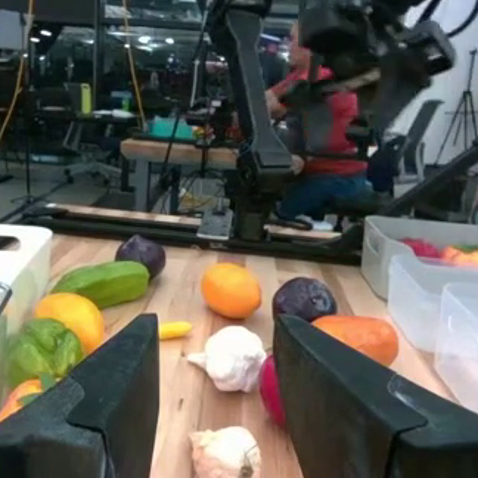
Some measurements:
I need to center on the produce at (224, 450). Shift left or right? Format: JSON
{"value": "right"}
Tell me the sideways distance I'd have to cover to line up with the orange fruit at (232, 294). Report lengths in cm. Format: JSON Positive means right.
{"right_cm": 5.4}
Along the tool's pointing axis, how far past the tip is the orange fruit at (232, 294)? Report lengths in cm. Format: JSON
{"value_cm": 38.3}
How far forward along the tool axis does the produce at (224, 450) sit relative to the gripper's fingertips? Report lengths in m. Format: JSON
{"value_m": 0.141}
